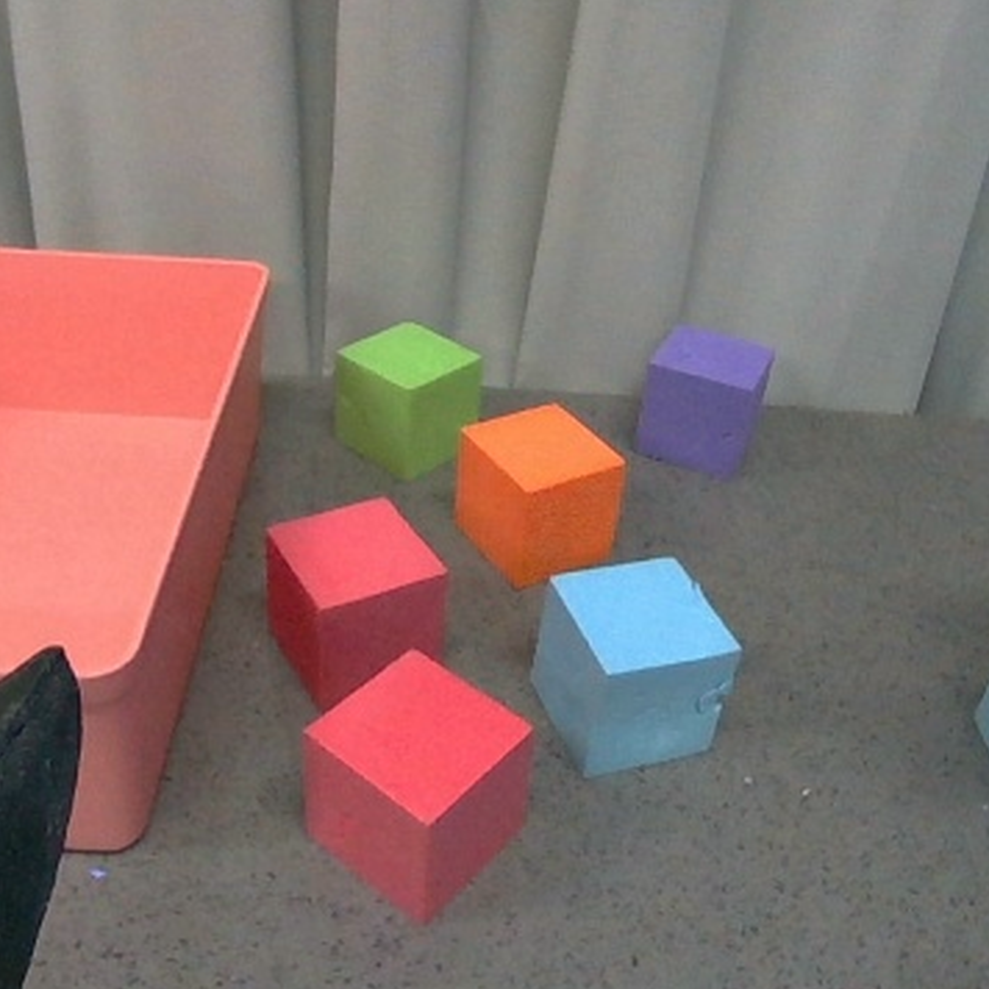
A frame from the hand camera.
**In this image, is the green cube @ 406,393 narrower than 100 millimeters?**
yes

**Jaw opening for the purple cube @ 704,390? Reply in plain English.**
The true width of the purple cube @ 704,390 is 65 millimeters.

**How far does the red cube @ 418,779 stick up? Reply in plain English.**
In this pose, the height of the red cube @ 418,779 is 58 millimeters.

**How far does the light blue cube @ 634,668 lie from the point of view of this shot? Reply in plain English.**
Measured from the camera, the light blue cube @ 634,668 is 424 millimeters away.

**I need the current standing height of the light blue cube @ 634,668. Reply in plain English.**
In this pose, the height of the light blue cube @ 634,668 is 63 millimeters.

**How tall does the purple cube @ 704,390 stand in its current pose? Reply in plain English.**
The purple cube @ 704,390 stands 66 millimeters high.

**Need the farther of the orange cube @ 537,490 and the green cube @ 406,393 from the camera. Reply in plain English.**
When the orange cube @ 537,490 and the green cube @ 406,393 are compared by camera distance, the farther is the green cube.

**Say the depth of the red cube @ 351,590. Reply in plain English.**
The red cube @ 351,590 lies at roughly 455 millimeters from the camera.

